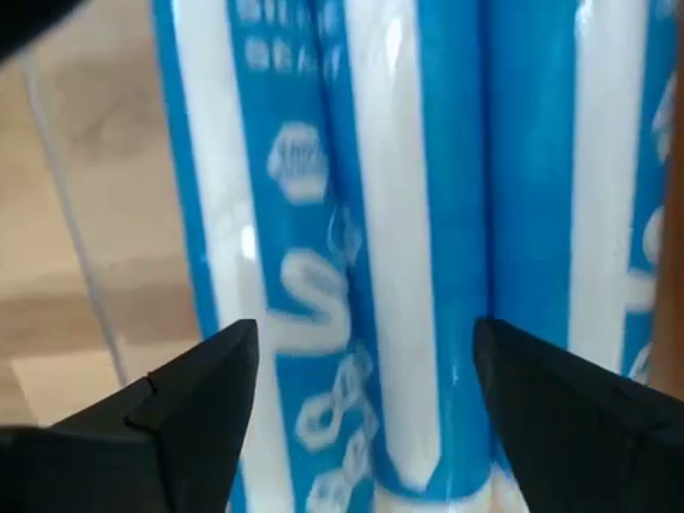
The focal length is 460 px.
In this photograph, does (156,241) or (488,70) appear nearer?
(488,70)

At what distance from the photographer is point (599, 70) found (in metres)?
0.107

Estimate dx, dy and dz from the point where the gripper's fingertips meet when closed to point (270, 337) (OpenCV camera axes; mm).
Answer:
(-26, 2, 14)

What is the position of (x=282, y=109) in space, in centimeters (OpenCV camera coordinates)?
(-1.5, -3.7, 11.5)

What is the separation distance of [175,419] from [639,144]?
117 mm

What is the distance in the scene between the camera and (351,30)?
0.112m

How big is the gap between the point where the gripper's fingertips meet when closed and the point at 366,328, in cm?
2.7

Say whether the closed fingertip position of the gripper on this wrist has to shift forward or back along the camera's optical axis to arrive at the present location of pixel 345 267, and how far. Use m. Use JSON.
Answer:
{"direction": "forward", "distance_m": 0.024}

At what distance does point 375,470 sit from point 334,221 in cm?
8.7

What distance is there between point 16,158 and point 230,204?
0.161m

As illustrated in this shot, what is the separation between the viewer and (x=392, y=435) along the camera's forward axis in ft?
0.474

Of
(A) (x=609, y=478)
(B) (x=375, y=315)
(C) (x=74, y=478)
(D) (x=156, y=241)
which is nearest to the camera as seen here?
(C) (x=74, y=478)

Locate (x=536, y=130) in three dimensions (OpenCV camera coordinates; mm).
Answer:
(47, -31, 113)

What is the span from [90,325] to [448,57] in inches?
8.51

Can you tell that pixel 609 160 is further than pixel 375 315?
No

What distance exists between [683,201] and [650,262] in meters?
0.057

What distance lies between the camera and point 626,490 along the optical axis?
6.1 cm

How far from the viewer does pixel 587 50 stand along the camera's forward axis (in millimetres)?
106

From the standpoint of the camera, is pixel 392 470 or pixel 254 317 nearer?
pixel 254 317

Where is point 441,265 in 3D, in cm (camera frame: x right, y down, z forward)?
(2.6, 0.3, 12.5)

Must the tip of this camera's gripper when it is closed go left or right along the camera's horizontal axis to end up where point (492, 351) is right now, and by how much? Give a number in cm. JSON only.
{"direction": "right", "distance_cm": 2.4}

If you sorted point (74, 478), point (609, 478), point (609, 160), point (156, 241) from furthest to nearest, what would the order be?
point (156, 241), point (609, 160), point (609, 478), point (74, 478)

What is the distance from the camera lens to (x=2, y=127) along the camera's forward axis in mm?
208

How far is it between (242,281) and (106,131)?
0.126 meters

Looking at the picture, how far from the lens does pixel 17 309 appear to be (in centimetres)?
24.3

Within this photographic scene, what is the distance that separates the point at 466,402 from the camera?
5.36 inches

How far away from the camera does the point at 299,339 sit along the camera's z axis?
0.127 metres
